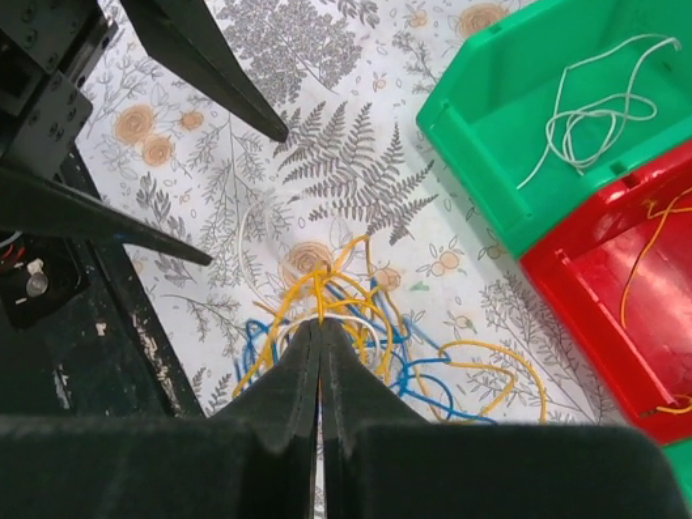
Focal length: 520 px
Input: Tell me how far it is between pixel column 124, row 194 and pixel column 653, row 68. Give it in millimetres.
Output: About 410 mm.
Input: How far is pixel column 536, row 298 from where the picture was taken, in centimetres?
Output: About 33.1 cm.
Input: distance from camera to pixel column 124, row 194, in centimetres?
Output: About 42.0 cm.
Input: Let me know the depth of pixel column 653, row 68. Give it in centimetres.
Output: About 36.4 cm.
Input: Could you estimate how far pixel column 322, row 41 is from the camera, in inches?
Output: About 17.1 in.
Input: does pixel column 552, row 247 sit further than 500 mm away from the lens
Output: No.
